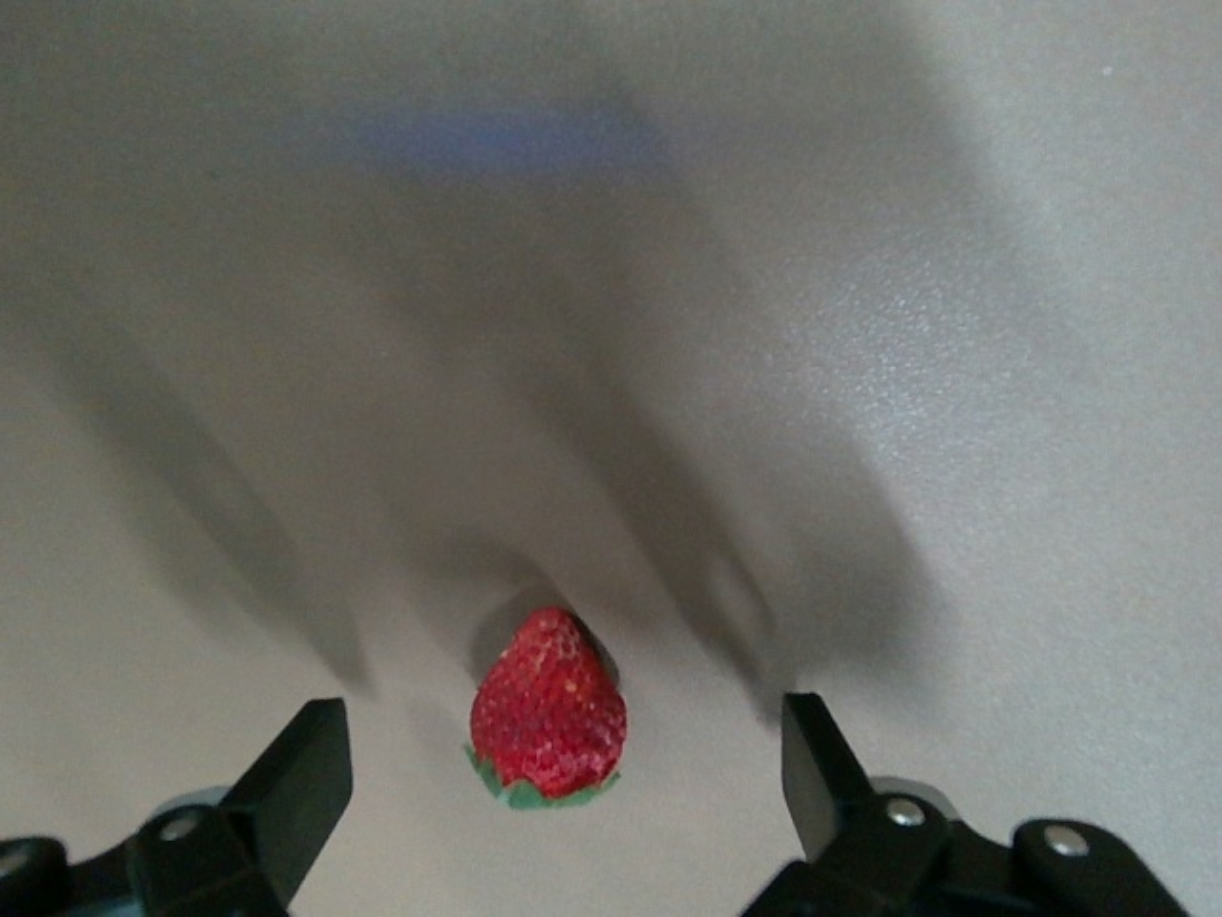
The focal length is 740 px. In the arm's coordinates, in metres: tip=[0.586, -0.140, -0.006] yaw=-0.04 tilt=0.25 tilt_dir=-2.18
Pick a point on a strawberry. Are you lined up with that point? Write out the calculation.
Strawberry: pixel (547, 711)
Where the gripper would land: (567, 730)
Gap right in the picture ≈ 0.000 m
Gap up in the picture ≈ 0.020 m
Picture right, in the arm's axes = (cos(yaw), sin(yaw)) = (cos(-0.04), sin(-0.04)) = (0.999, -0.040)
Picture up, in the arm's axes = (-sin(yaw), cos(yaw)) = (0.040, 0.999)
Move = gap right × picture right + gap up × picture up = 0.000 × (0.999, -0.040) + 0.020 × (0.040, 0.999) = (0.001, 0.020) m
Goal = tip + move = (0.586, -0.140) + (0.001, 0.020) = (0.587, -0.120) m
Distance to move = √(0.001² + 0.020²) = 0.02002 m
Lined up (within 0.02 m)? 0.02002 ≥ 0.02, so no
